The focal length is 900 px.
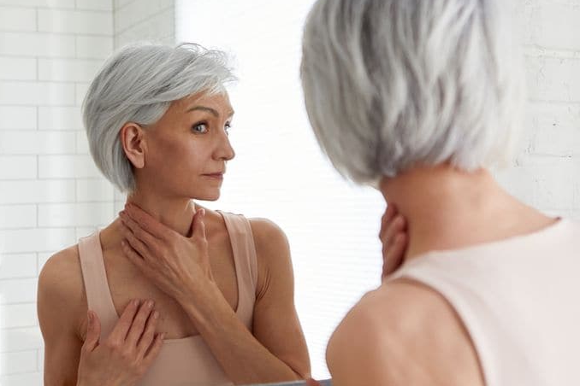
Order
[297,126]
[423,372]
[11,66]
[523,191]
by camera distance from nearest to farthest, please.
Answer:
[423,372], [11,66], [297,126], [523,191]

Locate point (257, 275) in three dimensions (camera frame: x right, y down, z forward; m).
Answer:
(-0.04, 0.11, 1.16)

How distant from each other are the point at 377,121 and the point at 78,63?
45 cm

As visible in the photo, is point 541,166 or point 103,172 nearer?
point 103,172

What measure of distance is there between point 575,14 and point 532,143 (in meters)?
0.23

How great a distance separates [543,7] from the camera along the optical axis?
1.46 meters

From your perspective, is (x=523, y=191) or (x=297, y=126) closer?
(x=297, y=126)

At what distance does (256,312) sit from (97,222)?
0.24 metres

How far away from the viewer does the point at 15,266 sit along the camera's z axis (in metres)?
1.00

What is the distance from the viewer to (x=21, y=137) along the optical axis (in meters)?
1.00

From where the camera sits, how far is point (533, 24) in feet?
4.76

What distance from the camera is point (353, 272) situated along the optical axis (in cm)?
123

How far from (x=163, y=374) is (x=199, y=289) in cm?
11

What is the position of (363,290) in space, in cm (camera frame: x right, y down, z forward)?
(10, 13, 124)

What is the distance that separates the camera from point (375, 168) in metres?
0.74

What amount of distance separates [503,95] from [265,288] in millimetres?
517

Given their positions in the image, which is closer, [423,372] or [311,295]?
[423,372]

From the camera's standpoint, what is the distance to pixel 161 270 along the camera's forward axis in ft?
3.60

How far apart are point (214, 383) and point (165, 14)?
45 centimetres

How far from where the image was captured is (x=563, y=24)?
148cm

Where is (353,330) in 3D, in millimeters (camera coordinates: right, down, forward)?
(47, 103, 670)

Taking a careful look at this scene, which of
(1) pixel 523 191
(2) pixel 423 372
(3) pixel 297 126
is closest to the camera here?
(2) pixel 423 372

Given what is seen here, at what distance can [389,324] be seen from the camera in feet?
2.16
